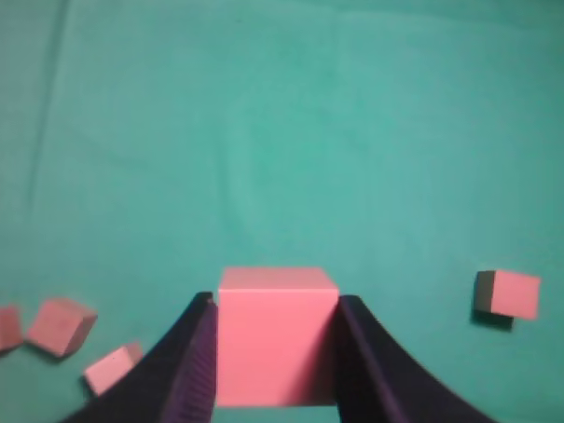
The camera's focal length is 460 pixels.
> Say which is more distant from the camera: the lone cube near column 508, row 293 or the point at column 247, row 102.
the point at column 247, row 102
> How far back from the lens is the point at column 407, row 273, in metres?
about 0.354 m
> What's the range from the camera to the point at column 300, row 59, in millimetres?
about 381 mm
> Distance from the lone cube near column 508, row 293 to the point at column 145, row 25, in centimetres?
about 35.2 cm
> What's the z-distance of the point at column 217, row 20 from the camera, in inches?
about 15.2 in
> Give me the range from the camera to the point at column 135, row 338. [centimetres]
about 34.6 cm
